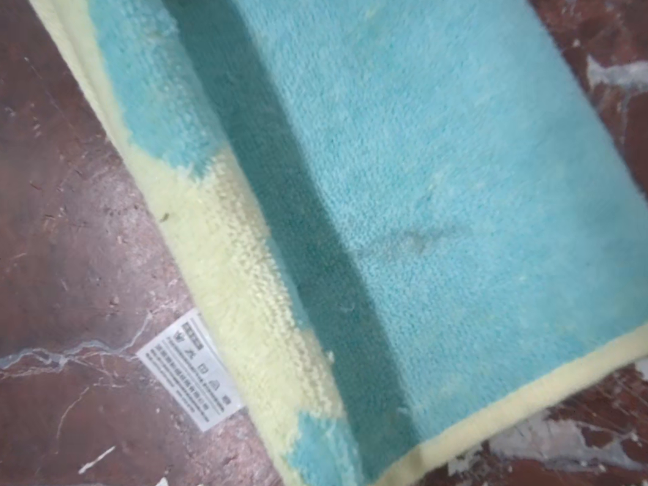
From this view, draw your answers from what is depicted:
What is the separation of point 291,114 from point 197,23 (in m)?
0.036

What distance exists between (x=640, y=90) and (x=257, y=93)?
0.111m

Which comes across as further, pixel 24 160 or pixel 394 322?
pixel 24 160

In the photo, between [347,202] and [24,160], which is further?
[24,160]

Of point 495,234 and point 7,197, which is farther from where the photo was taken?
point 7,197

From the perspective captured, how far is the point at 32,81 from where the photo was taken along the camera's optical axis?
0.488 feet

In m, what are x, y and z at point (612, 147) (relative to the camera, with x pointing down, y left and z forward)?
(-0.024, -0.080, 0.112)

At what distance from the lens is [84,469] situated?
5.43 inches

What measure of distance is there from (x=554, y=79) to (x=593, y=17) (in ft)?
0.086

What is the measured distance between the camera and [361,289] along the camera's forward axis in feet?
0.385

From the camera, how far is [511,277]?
0.112 metres

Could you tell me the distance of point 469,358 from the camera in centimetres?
11.3

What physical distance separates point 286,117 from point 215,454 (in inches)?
3.95

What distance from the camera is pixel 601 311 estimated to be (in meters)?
0.108

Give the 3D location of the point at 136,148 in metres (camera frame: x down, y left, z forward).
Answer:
(-0.021, 0.046, 0.107)

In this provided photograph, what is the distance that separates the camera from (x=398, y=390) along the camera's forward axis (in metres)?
0.115

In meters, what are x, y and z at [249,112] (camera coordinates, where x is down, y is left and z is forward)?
(-0.034, 0.021, 0.123)

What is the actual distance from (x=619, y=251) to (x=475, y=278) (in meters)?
0.039

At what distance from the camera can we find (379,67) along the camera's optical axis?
0.392 feet

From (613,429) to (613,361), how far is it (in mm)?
23

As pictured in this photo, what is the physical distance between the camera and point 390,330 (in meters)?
0.116
